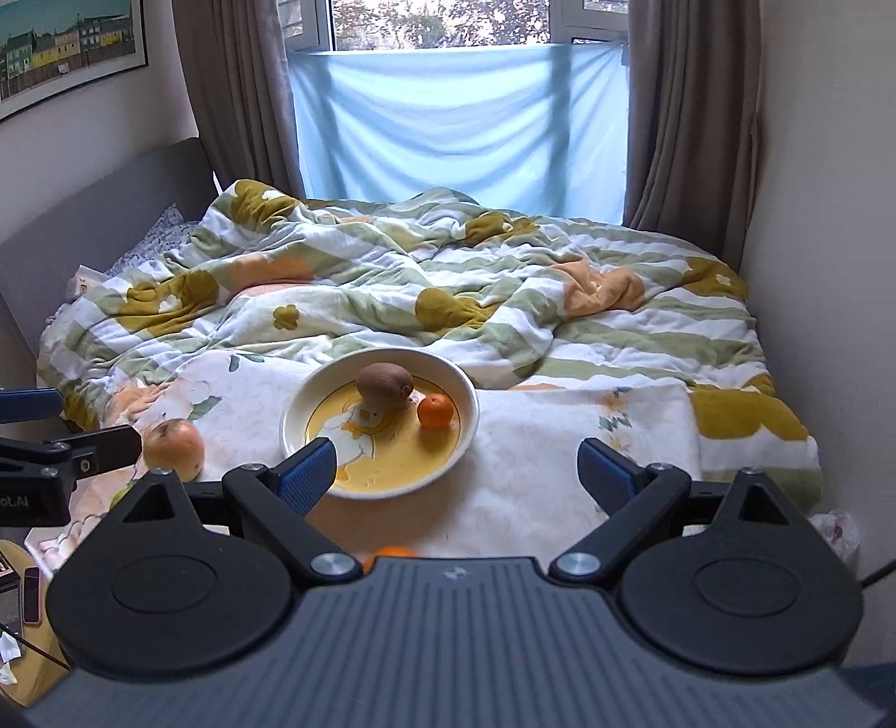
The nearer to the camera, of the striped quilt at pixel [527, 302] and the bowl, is the bowl.
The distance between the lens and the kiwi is 40.2 centimetres.
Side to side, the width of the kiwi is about 5.9 centimetres.
